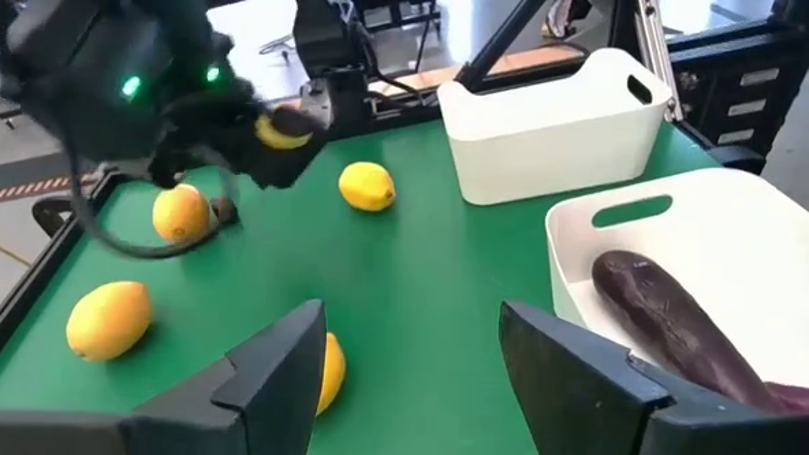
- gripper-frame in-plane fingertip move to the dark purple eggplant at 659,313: Right 16.7 centimeters / down 7.6 centimeters
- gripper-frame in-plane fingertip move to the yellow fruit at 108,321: Left 23.4 centimeters / down 12.6 centimeters
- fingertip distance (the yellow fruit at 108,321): 35.0 centimeters
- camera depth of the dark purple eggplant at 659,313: 27.5 centimeters
